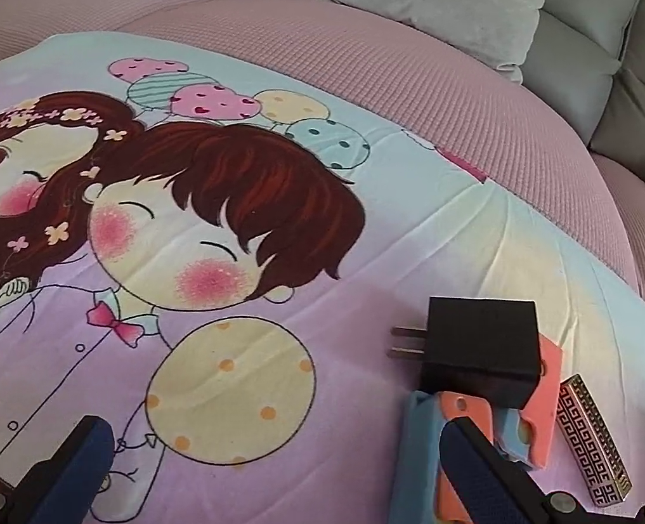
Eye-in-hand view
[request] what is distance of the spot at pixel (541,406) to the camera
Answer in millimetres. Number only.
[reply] 155
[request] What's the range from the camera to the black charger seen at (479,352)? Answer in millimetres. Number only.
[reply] 144
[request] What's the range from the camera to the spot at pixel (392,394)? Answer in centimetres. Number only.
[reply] 16
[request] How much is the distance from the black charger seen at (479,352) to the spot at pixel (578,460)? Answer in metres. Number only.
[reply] 0.11
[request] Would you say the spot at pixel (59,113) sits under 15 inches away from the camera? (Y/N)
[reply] Y
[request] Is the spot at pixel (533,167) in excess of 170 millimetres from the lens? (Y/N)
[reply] Y
